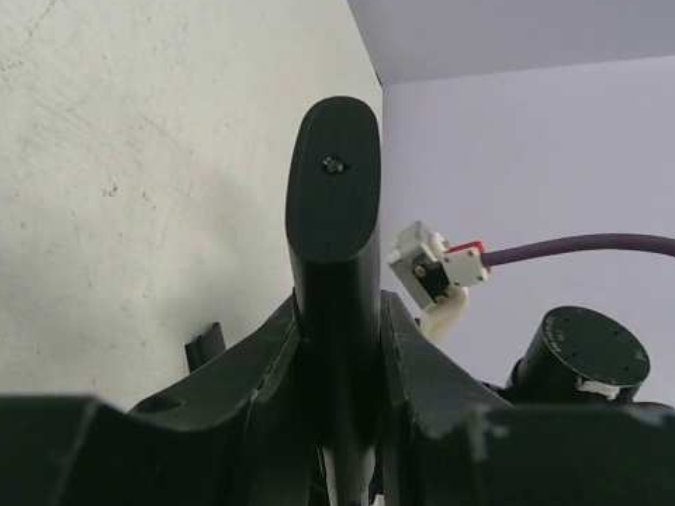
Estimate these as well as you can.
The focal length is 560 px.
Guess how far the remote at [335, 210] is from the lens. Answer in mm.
80 millimetres
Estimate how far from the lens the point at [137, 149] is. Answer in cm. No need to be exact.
30 centimetres
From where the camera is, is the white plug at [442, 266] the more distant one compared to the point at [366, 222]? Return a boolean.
True
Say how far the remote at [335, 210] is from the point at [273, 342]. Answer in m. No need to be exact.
0.03 metres
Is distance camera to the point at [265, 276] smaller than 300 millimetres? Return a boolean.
False
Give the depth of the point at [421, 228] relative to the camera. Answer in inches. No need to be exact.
12 inches
